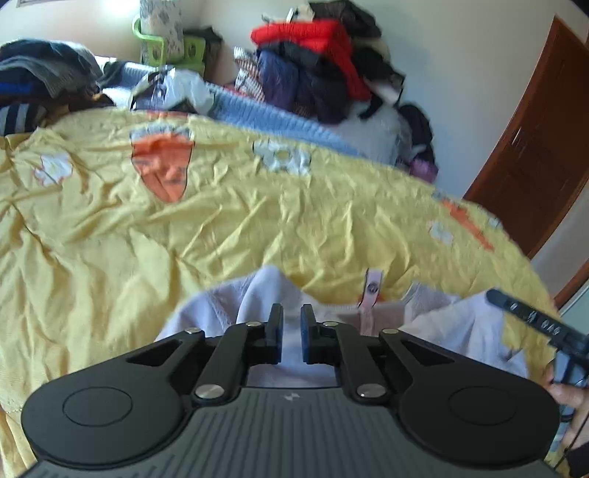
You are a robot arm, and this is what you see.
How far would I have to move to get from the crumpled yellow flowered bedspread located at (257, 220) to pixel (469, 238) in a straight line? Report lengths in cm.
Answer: 42.2 cm
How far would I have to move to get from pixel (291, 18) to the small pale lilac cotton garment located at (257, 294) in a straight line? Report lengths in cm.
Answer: 197.5 cm
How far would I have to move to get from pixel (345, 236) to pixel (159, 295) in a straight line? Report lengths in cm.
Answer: 21.2 cm
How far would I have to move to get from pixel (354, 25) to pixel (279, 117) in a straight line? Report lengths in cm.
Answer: 107.8 cm
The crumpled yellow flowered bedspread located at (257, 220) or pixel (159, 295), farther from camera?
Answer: the crumpled yellow flowered bedspread located at (257, 220)
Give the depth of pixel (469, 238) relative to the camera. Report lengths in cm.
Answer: 45.8 cm
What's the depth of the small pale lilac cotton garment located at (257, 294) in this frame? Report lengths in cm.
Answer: 18.8 cm
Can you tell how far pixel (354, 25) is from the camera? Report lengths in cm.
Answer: 106.5 cm
